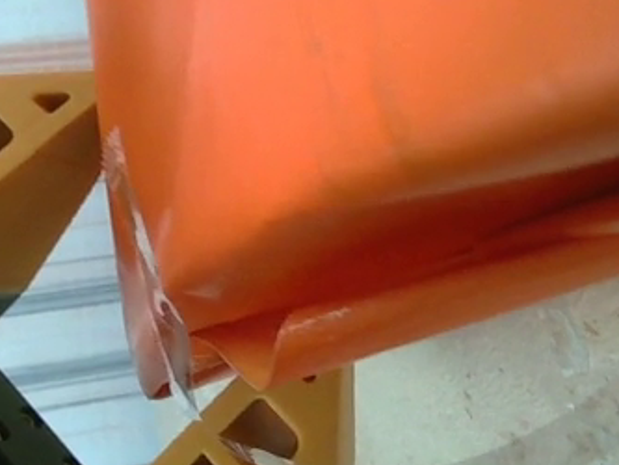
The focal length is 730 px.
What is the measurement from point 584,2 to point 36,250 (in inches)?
5.47

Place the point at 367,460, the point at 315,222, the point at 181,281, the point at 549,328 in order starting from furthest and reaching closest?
1. the point at 367,460
2. the point at 549,328
3. the point at 181,281
4. the point at 315,222

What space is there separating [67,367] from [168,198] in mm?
644

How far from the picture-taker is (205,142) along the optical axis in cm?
7.0

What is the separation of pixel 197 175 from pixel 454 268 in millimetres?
26

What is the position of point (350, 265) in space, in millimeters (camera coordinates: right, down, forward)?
(4, 3, 68)

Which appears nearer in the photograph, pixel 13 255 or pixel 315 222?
pixel 315 222

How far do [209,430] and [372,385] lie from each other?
11.6cm

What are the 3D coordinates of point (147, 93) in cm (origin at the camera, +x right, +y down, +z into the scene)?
(-1.9, -1.6, 8.5)

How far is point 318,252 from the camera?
6.4 cm

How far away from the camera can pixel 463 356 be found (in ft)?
0.575

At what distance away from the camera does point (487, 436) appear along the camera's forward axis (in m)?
0.170

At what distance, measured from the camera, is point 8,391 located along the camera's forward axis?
16.4cm

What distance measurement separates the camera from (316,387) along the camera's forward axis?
0.118m

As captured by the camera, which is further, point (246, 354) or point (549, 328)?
point (549, 328)

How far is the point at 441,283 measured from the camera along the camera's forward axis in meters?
0.070

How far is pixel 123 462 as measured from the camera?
2.283 ft

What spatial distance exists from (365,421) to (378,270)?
16.9 cm

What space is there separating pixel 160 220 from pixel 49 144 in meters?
0.054

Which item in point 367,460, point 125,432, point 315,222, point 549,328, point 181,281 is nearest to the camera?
point 315,222

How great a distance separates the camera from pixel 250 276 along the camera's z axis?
0.072m

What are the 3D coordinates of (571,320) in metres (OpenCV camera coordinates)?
(0.047, 0.016, 0.141)

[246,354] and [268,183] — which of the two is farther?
[246,354]
